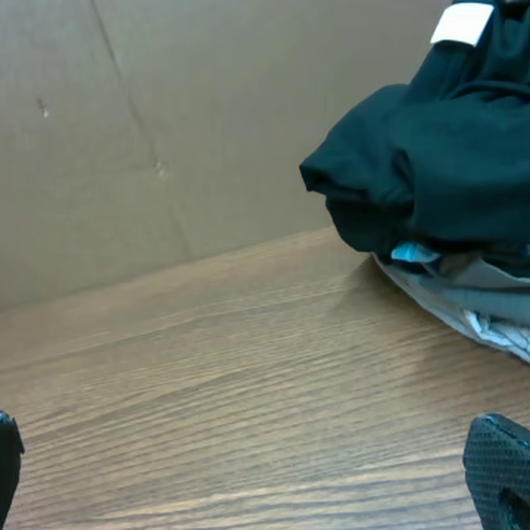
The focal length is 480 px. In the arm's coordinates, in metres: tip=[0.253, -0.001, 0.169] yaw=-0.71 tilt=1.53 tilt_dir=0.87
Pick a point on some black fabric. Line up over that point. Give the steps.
Black fabric: pixel (529, 149)
Where the gripper would land: below the image
Gap right in the image ≈ 0.149 m
Gap up in the image ≈ 0.181 m
Image right, in the arm's axes = (cos(yaw), sin(yaw)) = (cos(-0.71), sin(-0.71)) = (0.758, -0.652)
Image up, in the arm's axes = (-sin(yaw), cos(yaw)) = (0.652, 0.758)
Move = gap right · image right + gap up · image up = 0.149 · (0.758, -0.652) + 0.181 · (0.652, 0.758) = (0.231, 0.040) m
Goal = tip + move = (0.253, -0.001) + (0.231, 0.040) = (0.484, 0.039) m
Distance to move = √(0.231² + 0.040²) = 0.234 m
Lined up to begin with (within 0.02 m)? 0.234 ≥ 0.02, so no
